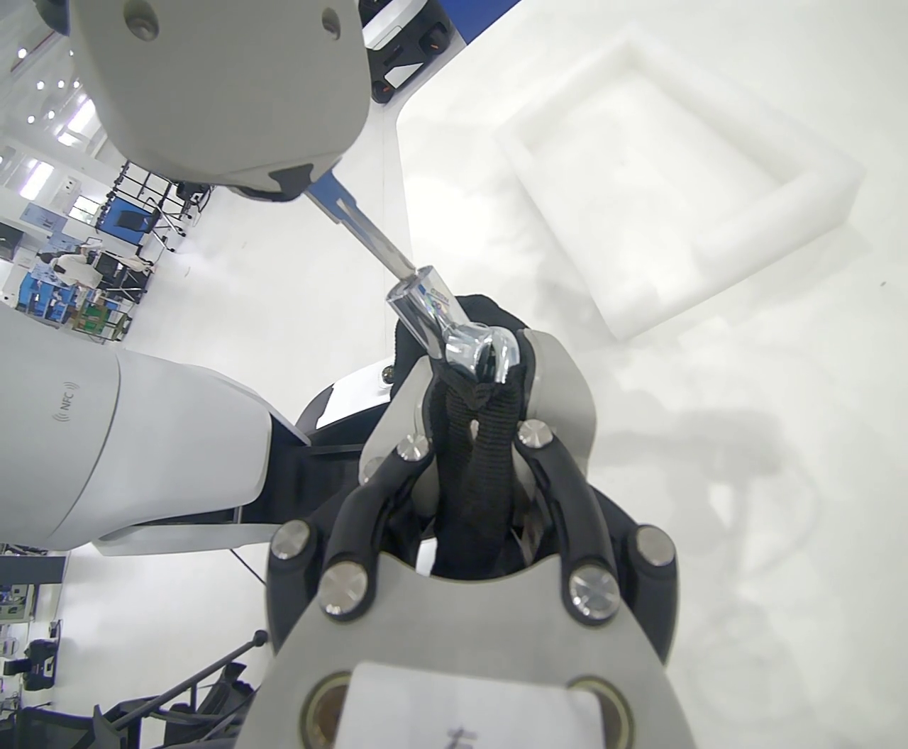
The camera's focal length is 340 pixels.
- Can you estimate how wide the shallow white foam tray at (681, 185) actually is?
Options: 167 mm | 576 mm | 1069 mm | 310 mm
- 167 mm
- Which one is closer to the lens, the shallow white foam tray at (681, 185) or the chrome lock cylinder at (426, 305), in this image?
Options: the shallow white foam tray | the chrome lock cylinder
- the chrome lock cylinder
